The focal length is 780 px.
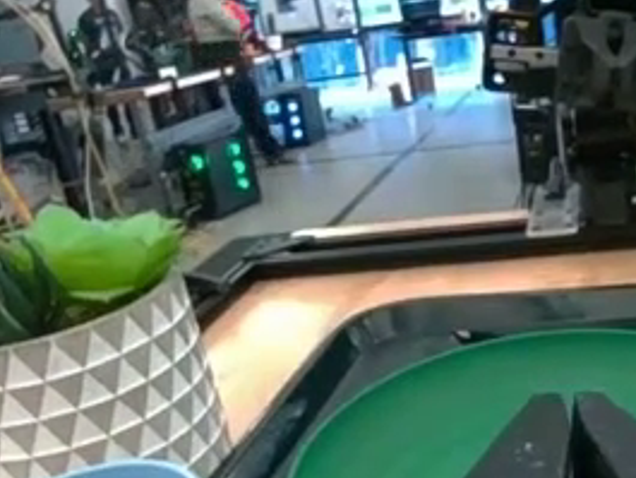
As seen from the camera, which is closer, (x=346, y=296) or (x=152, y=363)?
(x=152, y=363)

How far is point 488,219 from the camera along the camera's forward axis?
835 millimetres

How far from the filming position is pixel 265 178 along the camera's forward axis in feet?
18.65

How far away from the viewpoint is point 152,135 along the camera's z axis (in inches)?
203.91

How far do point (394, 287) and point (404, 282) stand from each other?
1.4cm

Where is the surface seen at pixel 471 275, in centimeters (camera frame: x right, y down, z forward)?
(14.4, 3.3, 72.0)

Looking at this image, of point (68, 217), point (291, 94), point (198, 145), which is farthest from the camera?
point (291, 94)

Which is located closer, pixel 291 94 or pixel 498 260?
pixel 498 260

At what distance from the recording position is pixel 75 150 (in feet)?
16.24

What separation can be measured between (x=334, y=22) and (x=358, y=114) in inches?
26.57

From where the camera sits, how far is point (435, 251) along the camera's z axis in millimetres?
772

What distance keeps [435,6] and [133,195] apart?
7.873 ft

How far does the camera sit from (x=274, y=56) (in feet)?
19.00

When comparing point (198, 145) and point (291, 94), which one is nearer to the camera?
point (198, 145)

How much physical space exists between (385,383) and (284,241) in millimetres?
460

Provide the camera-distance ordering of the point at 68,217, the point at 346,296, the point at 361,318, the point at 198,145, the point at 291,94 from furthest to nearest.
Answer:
the point at 291,94 → the point at 198,145 → the point at 346,296 → the point at 361,318 → the point at 68,217

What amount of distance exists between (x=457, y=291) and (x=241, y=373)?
0.20 metres

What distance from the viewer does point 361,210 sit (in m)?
4.29

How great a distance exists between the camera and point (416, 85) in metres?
5.78

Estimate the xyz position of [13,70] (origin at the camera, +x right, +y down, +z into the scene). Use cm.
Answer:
(-161.7, -90.4, 481.5)

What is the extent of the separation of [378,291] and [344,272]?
0.267 ft

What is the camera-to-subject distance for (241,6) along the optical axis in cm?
573.9

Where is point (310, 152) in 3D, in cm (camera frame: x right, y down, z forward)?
(-2.5, -63.5, 602.1)
